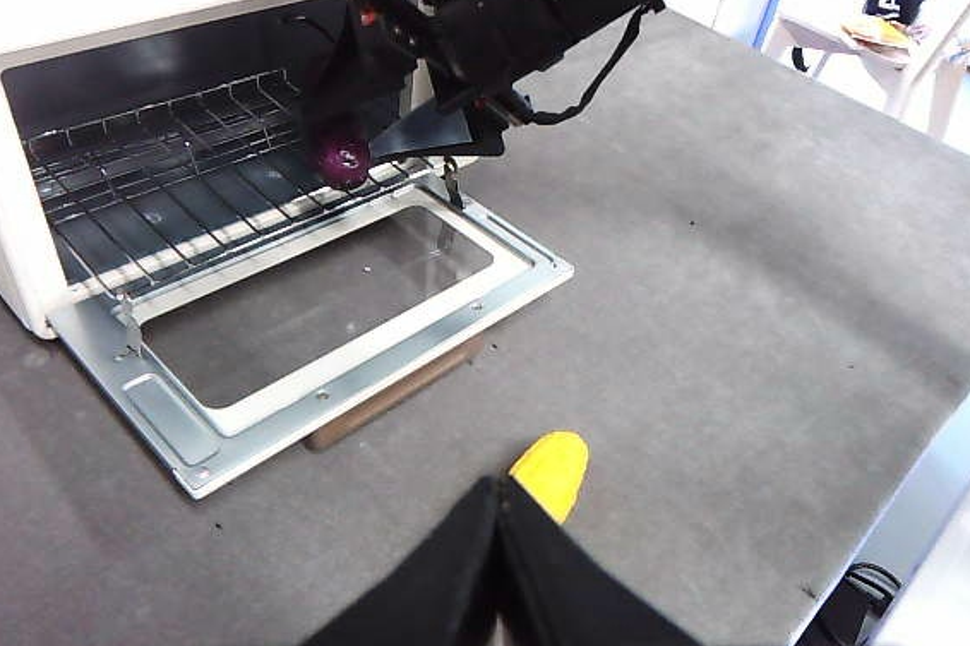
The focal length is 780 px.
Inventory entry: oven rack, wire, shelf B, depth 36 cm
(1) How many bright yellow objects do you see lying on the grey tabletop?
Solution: Just one.
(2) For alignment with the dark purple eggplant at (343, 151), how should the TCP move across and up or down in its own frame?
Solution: Left 0.101 meters / up 0.012 meters
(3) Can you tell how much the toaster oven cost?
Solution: No, can't tell its price.
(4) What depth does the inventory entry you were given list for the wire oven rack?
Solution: The entry lists a depth of 36 cm.
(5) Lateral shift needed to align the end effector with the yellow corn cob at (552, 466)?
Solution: Right 0.030 meters
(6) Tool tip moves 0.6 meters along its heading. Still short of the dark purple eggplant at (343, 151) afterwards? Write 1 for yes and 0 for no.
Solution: 0
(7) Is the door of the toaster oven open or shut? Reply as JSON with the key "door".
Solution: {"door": "open"}
